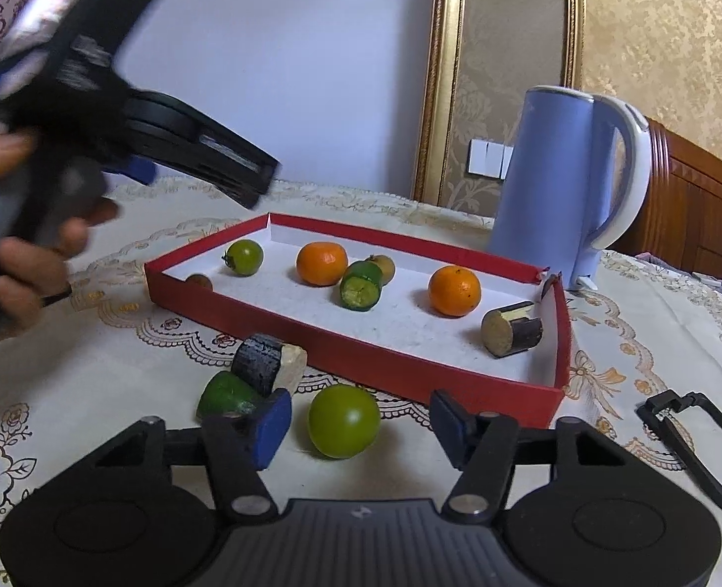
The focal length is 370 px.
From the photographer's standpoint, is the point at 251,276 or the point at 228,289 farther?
the point at 251,276

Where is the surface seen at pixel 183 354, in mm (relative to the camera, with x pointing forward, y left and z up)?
(228, 120, -40)

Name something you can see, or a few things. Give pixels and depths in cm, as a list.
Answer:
- bigger green round fruit (343, 419): 15.7 cm
- blue kettle (556, 186): 35.7 cm
- green wedge (225, 400): 16.5 cm

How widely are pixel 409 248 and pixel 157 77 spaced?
1.158 meters

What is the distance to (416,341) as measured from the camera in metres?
0.266

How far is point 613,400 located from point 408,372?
0.164m

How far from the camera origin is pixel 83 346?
0.216m

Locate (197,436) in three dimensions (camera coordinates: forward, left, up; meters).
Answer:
(0.083, 0.042, -0.036)

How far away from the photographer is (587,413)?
203 millimetres

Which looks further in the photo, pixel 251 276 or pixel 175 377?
pixel 251 276

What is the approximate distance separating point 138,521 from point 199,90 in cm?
124.4

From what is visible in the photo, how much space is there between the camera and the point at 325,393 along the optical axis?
0.547ft

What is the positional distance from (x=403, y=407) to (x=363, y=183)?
92.0 cm

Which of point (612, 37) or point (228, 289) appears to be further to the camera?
point (612, 37)

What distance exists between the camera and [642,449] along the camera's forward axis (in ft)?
0.564

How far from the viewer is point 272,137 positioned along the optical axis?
1012 millimetres

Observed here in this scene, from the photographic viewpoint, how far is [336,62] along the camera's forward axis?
2.959ft

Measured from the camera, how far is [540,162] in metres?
0.364
